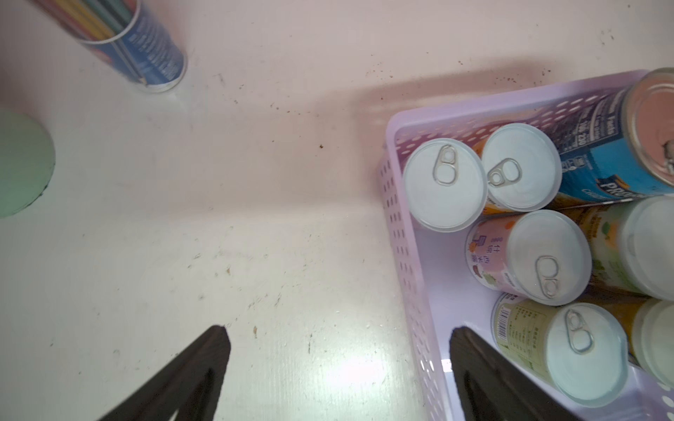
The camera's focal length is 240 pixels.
Distance from the claw tips to the lilac basket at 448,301 is estimated at 201 mm.
Lining my fingers up with the can at 527,253 takes a sideways move of 163 mm to the right.
Depth-wise, along the approach, the can at 527,253 lies in front of the fingers by 101 mm.
